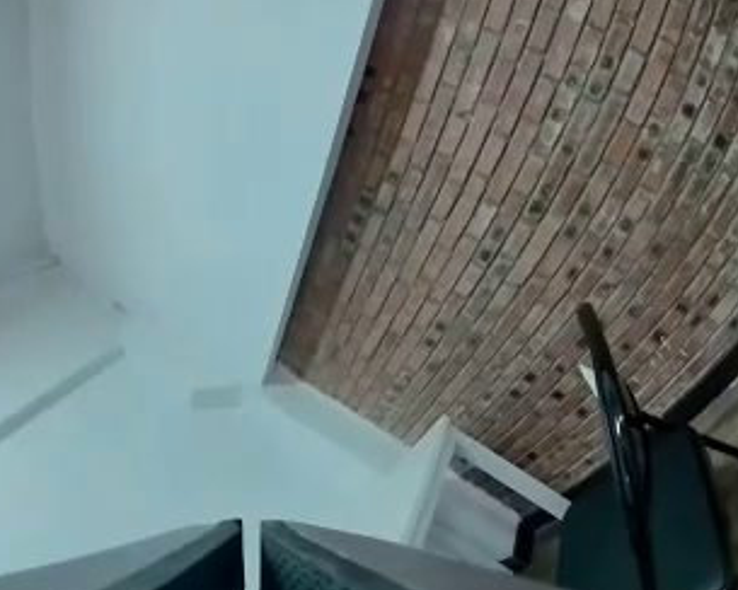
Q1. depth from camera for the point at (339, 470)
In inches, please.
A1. 55.4 inches

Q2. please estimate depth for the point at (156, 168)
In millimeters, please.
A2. 1189 millimeters

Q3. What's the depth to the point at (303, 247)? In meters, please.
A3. 1.173 meters

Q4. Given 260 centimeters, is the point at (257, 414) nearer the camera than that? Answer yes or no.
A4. yes

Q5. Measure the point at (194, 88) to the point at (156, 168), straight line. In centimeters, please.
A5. 35.8 centimeters

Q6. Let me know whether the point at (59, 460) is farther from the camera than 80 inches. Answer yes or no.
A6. no

